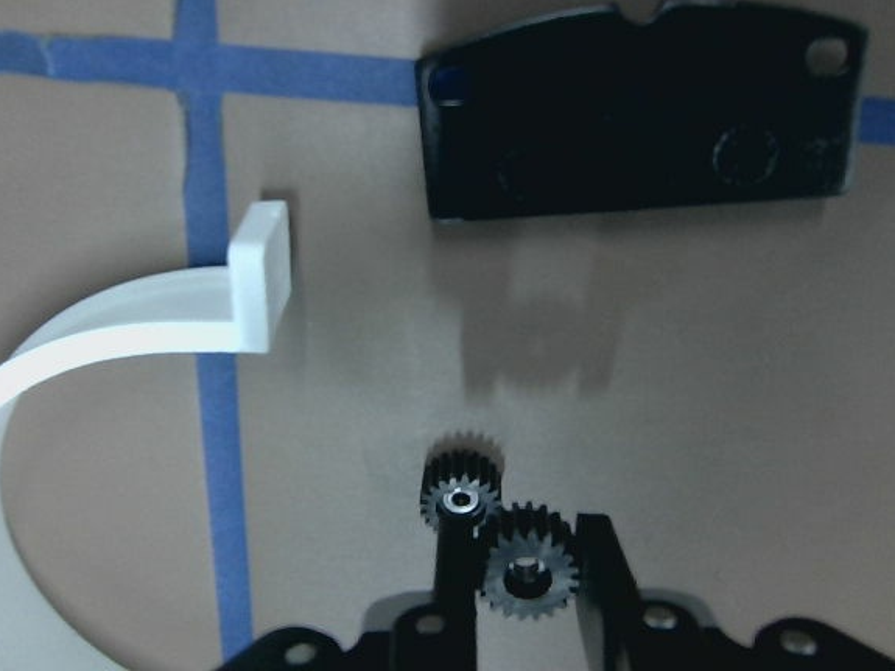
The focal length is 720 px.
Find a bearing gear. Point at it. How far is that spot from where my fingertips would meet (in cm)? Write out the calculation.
Where the fingertips would meet: at (524, 559), depth ≈ 16.0 cm
Bearing gear: at (531, 570), depth ≈ 14.7 cm
Ahead = object depth - fingertip depth = 14.7 - 16.0 = -1.3 cm
Right of the fingertips ≈ 0.1 cm
Down from the fingertips ≈ -0.2 cm
Straight-line distance = √(ahead² + right² + down²) = √((-1.3)² + 0.1² + (-0.2)²) = 1.3 cm
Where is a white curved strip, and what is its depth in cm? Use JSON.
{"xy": [217, 309], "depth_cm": 15.4}
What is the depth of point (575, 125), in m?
0.147
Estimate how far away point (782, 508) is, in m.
0.201
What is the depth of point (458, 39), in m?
0.150
